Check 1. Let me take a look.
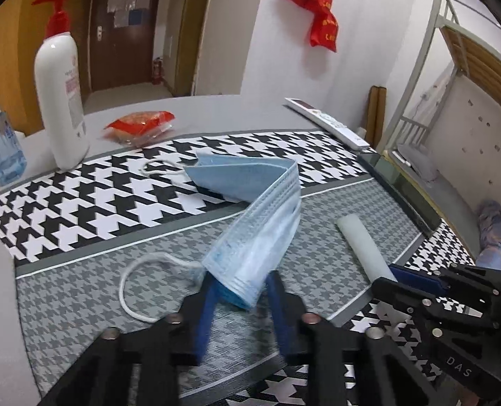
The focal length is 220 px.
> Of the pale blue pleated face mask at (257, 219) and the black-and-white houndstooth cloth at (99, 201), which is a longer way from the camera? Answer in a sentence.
I'd go with the black-and-white houndstooth cloth.
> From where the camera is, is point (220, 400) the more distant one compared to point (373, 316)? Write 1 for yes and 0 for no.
0
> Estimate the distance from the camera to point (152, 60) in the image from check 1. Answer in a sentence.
It's about 2.643 meters away.
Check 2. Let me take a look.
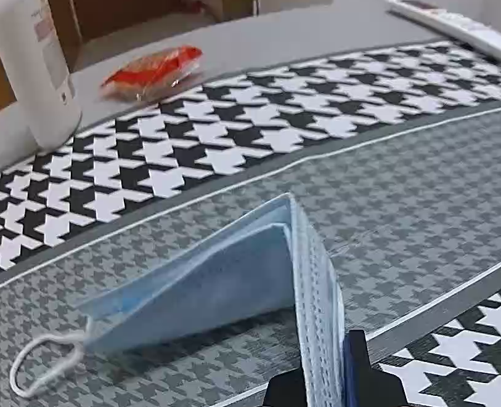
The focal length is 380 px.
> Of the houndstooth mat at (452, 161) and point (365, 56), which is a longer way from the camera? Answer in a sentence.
It would be point (365, 56).
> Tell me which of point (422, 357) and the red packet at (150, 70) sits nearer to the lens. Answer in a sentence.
That's point (422, 357).
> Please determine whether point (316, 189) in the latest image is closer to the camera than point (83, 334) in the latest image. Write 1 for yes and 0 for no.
0
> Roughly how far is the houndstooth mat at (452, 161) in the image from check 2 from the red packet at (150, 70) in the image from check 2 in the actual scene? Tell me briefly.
0.229 meters
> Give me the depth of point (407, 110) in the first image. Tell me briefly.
Roughly 1.565 meters from the viewpoint.
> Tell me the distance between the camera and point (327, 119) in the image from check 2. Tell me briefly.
0.235 meters, roughly.
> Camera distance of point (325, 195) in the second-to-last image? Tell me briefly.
0.219 meters, roughly.
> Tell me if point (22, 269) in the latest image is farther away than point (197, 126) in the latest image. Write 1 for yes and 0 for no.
0
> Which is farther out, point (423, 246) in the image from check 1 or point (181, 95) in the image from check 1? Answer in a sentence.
It would be point (181, 95) in the image from check 1.
